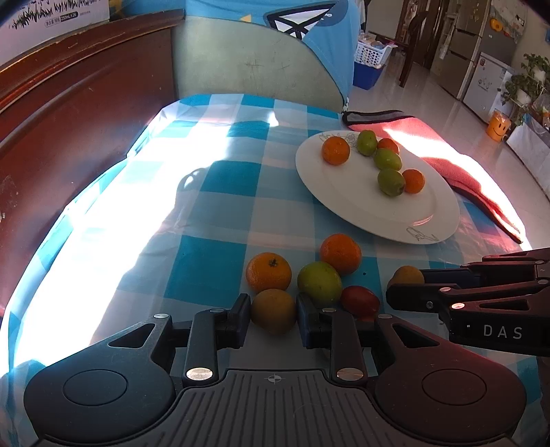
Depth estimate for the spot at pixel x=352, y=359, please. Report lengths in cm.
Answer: I'd estimate 6.7 centimetres.
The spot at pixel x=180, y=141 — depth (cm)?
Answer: The depth is 30.9 centimetres.
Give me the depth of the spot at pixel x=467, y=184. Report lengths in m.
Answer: Roughly 0.282 metres.
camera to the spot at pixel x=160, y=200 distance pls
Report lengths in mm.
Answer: About 233 millimetres from the camera.
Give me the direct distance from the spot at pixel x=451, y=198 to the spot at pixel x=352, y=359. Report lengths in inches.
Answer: About 11.1 inches.
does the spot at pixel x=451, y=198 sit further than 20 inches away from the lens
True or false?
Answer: false
